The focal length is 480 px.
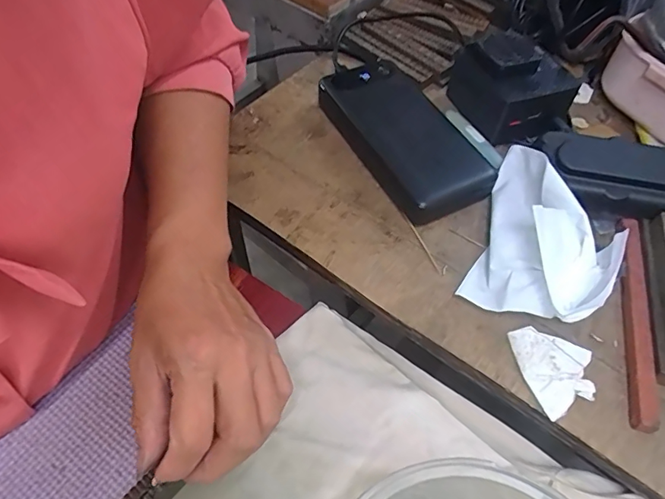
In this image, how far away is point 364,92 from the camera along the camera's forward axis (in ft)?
1.26

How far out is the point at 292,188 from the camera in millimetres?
362

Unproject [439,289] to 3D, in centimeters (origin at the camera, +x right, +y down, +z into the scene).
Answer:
(7.1, 2.6, 31.1)

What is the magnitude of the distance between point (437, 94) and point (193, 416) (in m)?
0.34

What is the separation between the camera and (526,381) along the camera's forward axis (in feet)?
0.91

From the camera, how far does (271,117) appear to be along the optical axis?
40.0 cm

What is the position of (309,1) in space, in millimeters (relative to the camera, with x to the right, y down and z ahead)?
(-27, -298, 574)

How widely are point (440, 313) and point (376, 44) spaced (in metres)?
0.27

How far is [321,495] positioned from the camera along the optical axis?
0.859 ft

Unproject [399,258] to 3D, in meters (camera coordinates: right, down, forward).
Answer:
(0.047, 0.006, 0.326)

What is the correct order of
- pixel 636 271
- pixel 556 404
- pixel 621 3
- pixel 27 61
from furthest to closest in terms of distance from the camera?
pixel 621 3
pixel 636 271
pixel 556 404
pixel 27 61

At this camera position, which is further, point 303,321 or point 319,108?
point 319,108

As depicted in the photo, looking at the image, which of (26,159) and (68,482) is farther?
(68,482)

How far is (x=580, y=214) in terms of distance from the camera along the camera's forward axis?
301 millimetres

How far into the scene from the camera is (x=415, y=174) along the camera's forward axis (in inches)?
13.06

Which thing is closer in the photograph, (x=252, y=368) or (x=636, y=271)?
(x=252, y=368)

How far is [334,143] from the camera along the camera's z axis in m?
0.39

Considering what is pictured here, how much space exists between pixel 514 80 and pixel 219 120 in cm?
22.7

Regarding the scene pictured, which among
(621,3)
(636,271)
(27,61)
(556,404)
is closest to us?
(27,61)

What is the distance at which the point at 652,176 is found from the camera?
31.0 centimetres

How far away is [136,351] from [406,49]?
35.0 centimetres

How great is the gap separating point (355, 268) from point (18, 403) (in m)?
0.20

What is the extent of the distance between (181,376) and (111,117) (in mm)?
125
